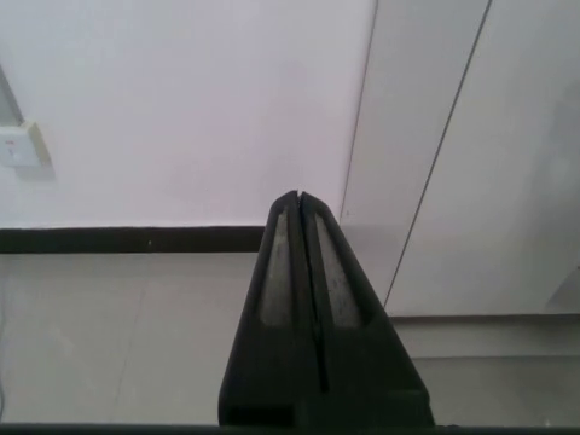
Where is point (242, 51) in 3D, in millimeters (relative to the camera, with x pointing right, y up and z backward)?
(-62, 212, -502)

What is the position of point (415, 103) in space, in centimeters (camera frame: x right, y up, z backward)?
(11.6, 10.7, -37.7)

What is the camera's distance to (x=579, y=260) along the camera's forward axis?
1.582ft

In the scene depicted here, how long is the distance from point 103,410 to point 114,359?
0.235 ft

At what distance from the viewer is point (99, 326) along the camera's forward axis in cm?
59.7

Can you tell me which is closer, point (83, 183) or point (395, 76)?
point (395, 76)

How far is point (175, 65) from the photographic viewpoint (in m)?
0.504

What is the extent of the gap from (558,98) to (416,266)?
0.690 ft

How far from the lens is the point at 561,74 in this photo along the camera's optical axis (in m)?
0.317

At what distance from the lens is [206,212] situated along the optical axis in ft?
2.137

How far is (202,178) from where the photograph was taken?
61.0 centimetres

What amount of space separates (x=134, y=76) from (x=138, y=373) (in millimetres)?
416

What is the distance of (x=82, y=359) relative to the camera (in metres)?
0.561

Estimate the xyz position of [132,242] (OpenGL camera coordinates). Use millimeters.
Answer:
(-272, -43, -662)

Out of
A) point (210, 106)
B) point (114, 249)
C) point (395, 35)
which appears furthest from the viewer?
point (114, 249)

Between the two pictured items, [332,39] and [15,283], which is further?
[15,283]

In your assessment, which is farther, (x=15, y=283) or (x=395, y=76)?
(x=15, y=283)

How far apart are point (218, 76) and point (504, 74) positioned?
0.341m

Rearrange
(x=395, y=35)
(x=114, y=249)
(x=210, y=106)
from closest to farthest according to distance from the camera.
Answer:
(x=395, y=35), (x=210, y=106), (x=114, y=249)

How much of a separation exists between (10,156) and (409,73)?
532mm

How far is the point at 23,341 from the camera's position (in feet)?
1.869

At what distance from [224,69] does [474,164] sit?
328 millimetres

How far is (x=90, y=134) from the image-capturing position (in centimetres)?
54.7
